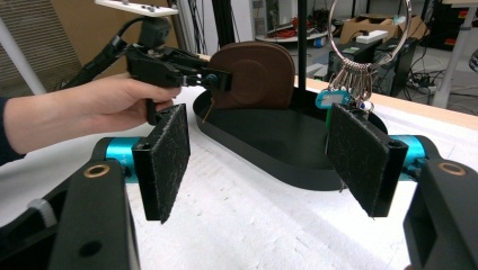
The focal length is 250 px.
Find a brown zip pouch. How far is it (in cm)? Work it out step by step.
Position in the image: (257, 62)
Opposite edges: (251, 42), (251, 107)
Apparent size = 107 - 42 = 65 px
Physical size ≈ 8.0 cm
Distance from the camera = focal length * physical size / apparent size = 250 * 8.0 / 65 = 30.8 cm
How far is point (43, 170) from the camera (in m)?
0.35
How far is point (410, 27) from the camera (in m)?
2.06
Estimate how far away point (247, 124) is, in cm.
38.3
